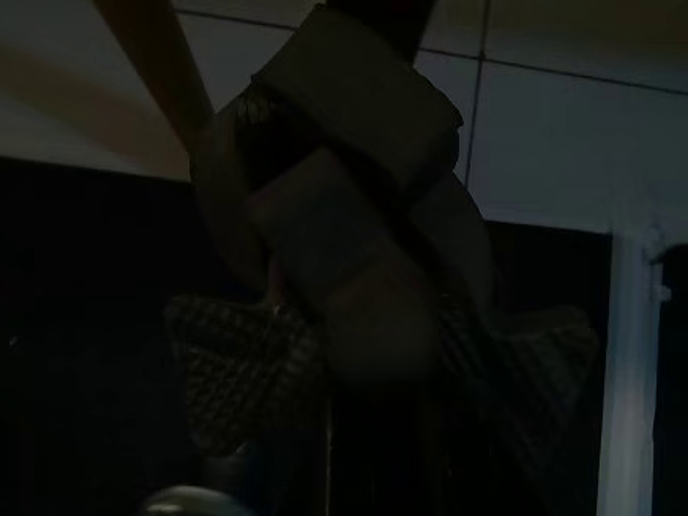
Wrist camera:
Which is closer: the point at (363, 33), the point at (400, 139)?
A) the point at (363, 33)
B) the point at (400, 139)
B)
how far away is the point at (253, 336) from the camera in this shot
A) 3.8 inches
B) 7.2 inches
A)
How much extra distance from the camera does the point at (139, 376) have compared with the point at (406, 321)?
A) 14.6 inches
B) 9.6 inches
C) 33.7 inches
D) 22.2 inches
D)
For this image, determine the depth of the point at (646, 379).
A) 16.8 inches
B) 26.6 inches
B)
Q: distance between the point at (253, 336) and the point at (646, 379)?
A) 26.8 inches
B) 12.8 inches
A)
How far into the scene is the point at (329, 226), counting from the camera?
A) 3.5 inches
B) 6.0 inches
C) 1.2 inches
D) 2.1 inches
A)
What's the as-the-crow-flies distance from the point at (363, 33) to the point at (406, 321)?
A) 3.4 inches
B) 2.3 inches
B)
